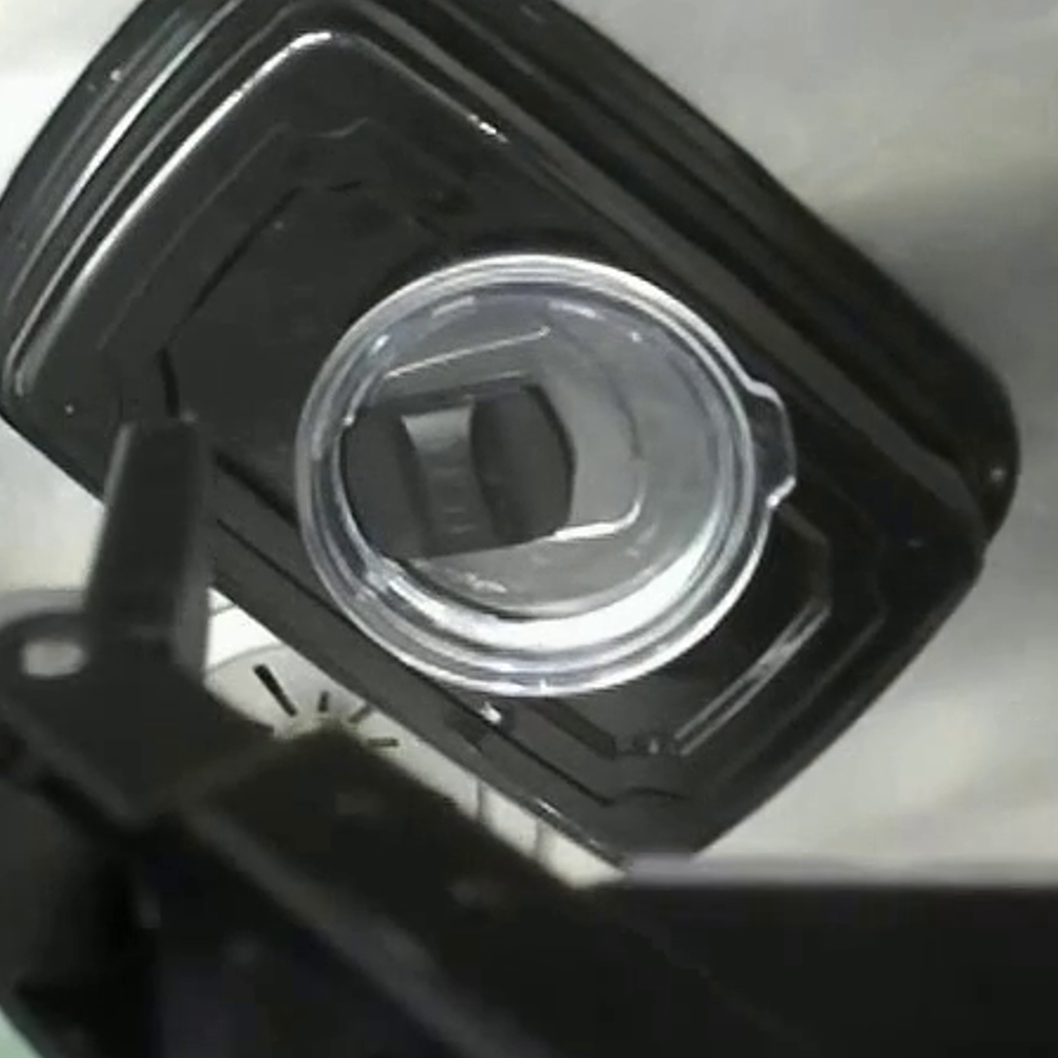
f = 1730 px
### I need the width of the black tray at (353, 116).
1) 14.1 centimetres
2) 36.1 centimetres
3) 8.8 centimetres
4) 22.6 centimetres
1

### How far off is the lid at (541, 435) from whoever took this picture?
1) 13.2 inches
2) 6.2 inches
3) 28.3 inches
1

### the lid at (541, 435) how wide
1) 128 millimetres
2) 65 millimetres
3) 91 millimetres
3

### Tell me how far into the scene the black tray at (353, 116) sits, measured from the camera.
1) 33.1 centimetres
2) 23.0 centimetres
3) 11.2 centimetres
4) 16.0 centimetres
1

